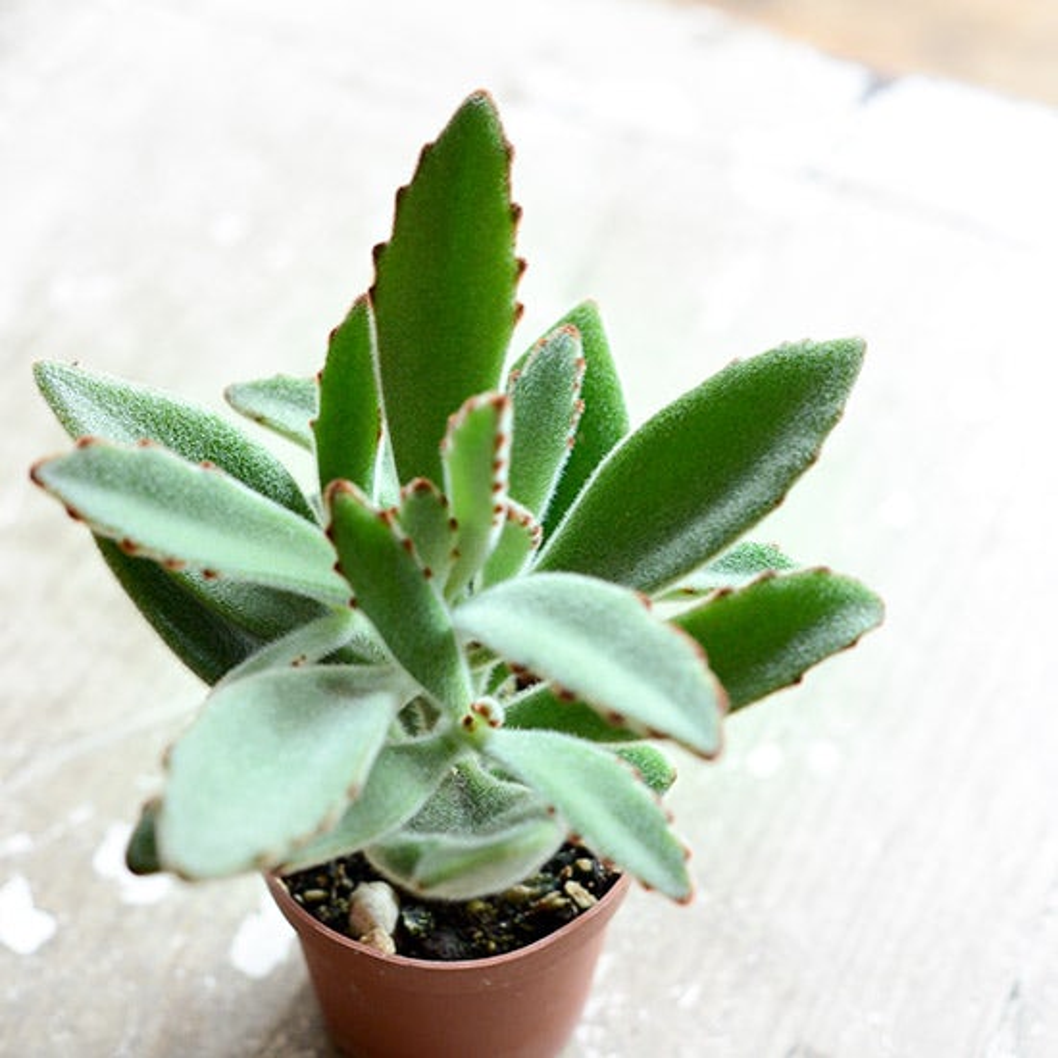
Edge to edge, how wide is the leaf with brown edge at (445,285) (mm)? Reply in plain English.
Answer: Side to side, the width of the leaf with brown edge at (445,285) is about 23 millimeters.
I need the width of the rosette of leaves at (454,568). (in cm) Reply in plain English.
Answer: To grasp the rosette of leaves at (454,568), the gripper must open about 12.0 centimeters.
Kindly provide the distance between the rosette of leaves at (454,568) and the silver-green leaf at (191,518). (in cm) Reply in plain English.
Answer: The actual distance between the rosette of leaves at (454,568) and the silver-green leaf at (191,518) is close to 4.8 centimeters.
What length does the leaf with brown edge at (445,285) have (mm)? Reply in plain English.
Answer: The physical length of the leaf with brown edge at (445,285) comes to roughly 65 millimeters.
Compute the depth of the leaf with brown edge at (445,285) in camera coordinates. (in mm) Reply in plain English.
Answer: In this image, the depth of the leaf with brown edge at (445,285) is roughly 428 millimeters.
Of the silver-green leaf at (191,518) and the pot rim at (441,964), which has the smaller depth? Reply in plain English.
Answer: For the silver-green leaf at (191,518) versus the pot rim at (441,964), closer to the camera is the silver-green leaf.
